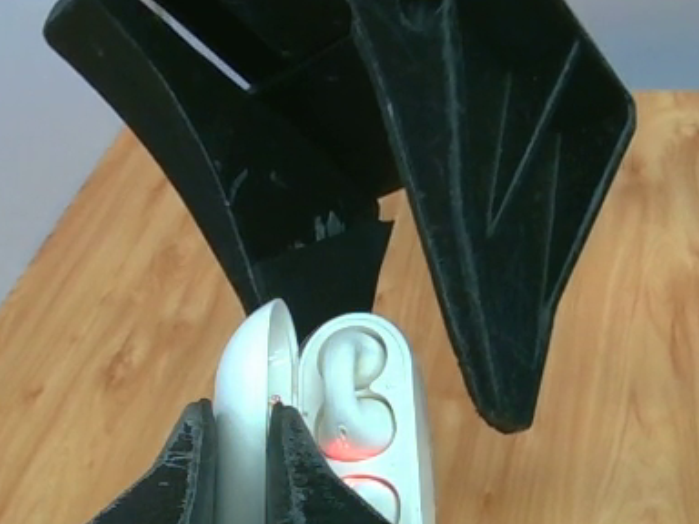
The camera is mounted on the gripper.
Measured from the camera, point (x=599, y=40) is 751 mm away.
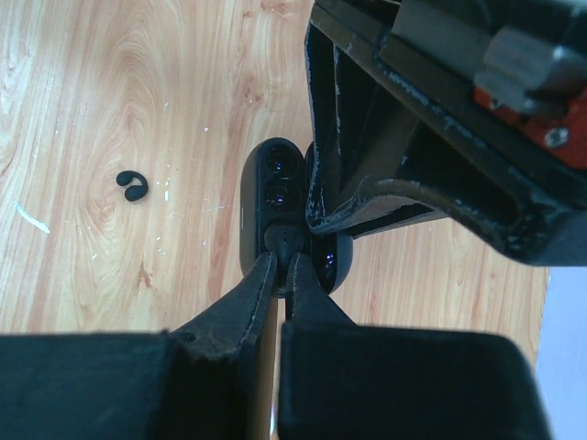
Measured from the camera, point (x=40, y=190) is 318 mm away.
